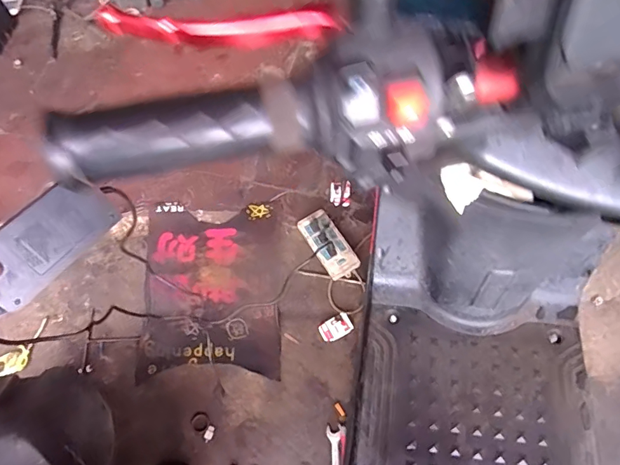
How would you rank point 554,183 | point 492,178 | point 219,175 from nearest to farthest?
point 554,183 → point 492,178 → point 219,175

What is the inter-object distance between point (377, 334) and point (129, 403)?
26.89 inches

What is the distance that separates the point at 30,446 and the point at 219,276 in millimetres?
571

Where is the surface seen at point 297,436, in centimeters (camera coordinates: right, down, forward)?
(-3.0, 49.4, 108.6)

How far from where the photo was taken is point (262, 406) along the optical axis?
43.95 inches

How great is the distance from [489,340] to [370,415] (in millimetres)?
248

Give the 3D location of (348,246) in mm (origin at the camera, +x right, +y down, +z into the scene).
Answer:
(103, 38, 1198)

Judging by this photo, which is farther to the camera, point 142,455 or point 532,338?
point 142,455

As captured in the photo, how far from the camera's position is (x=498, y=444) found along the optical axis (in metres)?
0.717

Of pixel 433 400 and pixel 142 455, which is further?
pixel 142 455

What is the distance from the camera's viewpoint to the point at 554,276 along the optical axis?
801 millimetres

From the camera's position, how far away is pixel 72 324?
1.211 meters

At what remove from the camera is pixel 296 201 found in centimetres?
129.3

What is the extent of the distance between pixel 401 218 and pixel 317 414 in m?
0.593

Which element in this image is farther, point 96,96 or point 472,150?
point 96,96

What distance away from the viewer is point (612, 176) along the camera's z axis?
329 mm

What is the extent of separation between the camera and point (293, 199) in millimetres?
1295

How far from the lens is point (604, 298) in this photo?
1181mm

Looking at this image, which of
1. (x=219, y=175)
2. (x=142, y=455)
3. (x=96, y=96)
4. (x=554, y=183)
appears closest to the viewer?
(x=554, y=183)

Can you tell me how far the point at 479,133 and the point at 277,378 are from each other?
3.087 feet

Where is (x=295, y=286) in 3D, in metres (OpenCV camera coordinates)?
(-0.040, 0.144, 1.202)

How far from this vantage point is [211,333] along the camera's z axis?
1.178 m

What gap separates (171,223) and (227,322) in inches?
12.86
